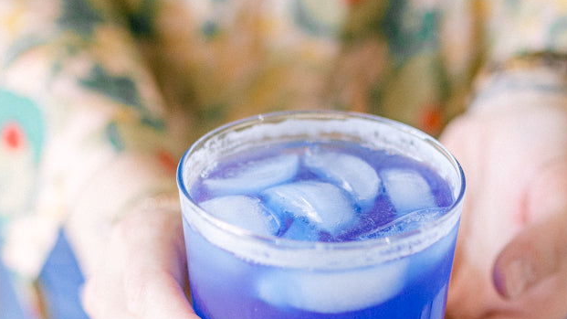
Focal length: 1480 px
Estimate the distance from the camera to the glass rim. I need it in inches. Reply in plain English.
=> Depth: 16.0 inches.
I'm curious how long the ice cube at pixel (330, 287) is. I need it in inches. Reply in plain English.
=> Roughly 1.6 inches at its longest.
how long the glass rim in real life
I need it in inches. Reply in plain English.
=> It comes to about 3.1 inches.
